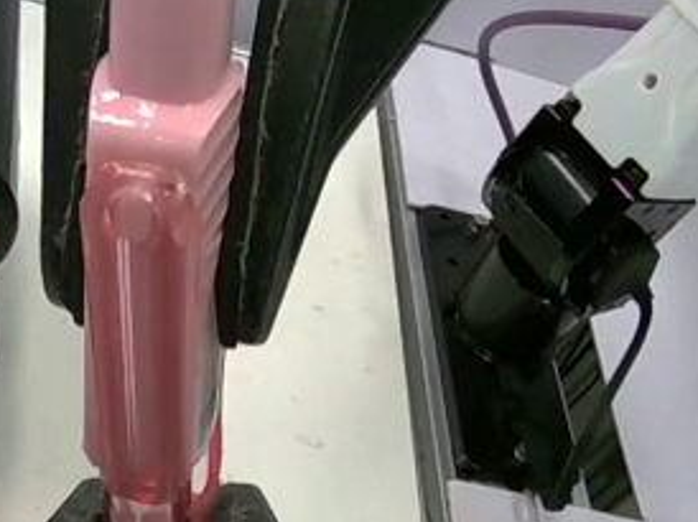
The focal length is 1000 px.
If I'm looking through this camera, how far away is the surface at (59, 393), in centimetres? That's 45.3 centimetres.
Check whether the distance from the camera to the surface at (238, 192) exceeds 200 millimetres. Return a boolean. false
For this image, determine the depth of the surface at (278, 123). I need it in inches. I'd say 3.9 inches.
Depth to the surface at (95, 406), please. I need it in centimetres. Looks like 10.5 centimetres.
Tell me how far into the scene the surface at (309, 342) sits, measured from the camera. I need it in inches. Around 21.3 inches.
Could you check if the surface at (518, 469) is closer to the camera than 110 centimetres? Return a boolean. true
